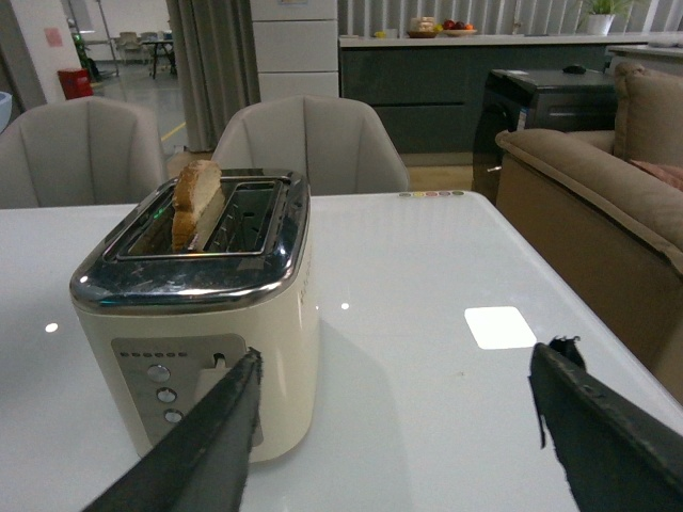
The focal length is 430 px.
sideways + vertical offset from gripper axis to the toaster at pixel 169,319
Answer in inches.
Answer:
Left: 4.3 inches; down: 3.3 inches.
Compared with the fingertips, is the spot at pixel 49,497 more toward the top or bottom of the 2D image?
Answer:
Bottom.
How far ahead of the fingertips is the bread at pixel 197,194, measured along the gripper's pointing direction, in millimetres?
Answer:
Approx. 247 millimetres.
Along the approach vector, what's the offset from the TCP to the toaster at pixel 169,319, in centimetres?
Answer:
Approx. 12.0 centimetres.
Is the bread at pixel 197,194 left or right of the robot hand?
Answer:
Left.
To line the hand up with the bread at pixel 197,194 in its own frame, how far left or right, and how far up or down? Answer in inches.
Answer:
Left: 5.0 inches; down: 2.2 inches.
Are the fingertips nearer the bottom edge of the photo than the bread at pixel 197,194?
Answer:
Yes.
